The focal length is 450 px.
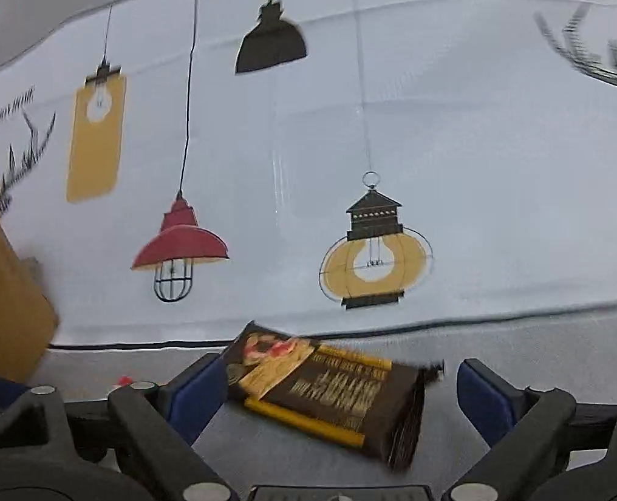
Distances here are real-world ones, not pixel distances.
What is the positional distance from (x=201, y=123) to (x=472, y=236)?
20.9 centimetres

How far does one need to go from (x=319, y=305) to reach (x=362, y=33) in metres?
0.194

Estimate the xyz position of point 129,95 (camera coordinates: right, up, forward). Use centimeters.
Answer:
(-15.5, 13.2, 35.3)

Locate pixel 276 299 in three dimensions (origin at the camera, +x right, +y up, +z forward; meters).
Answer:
(-0.019, -0.029, 0.269)

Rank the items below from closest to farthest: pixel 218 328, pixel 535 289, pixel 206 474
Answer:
pixel 206 474 → pixel 535 289 → pixel 218 328

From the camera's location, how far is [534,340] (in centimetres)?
19.6

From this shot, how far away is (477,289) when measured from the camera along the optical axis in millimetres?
229

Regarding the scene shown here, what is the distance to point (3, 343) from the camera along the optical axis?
0.264 metres

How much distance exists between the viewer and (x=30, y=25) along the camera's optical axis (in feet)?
1.367

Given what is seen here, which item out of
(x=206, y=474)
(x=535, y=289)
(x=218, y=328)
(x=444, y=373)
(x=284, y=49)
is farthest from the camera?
(x=284, y=49)

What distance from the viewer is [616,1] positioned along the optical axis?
250 millimetres

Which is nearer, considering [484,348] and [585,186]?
[484,348]

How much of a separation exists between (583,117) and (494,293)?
141mm

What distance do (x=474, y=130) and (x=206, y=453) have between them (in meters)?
0.242

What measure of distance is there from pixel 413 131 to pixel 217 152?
13.7 cm

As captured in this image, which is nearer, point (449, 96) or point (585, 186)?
point (585, 186)

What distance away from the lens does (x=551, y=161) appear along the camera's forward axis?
0.821ft

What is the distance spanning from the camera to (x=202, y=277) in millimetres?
294

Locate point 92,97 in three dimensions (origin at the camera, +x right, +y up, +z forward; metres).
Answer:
(-0.198, 0.139, 0.366)

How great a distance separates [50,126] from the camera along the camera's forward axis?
0.377 m

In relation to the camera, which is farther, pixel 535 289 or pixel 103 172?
pixel 103 172

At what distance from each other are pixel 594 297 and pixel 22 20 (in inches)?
24.80

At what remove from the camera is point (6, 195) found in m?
0.384
